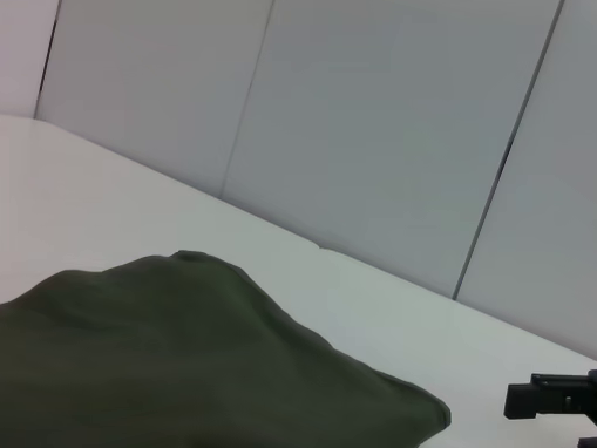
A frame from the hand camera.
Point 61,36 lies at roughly 119.6 cm from the camera.
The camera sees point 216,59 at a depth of 106.7 cm.
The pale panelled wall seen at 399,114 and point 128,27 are 47.2 cm apart.
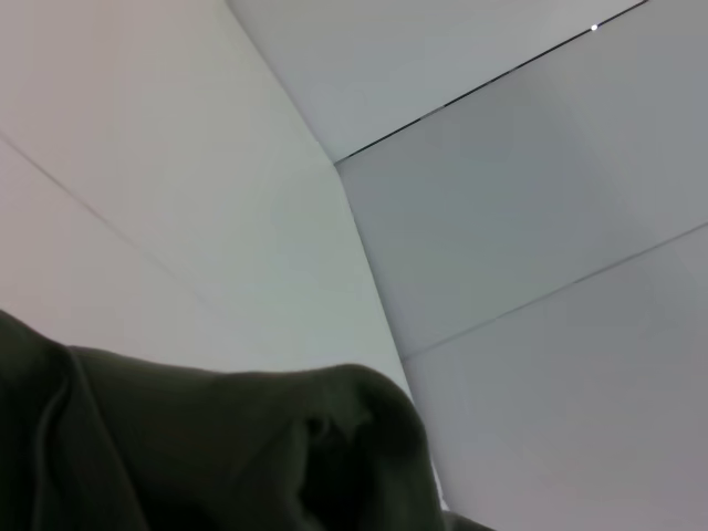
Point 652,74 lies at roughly 95.4 cm from the camera.
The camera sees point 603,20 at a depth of 103.1 cm.
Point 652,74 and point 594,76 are 7.7 cm apart.
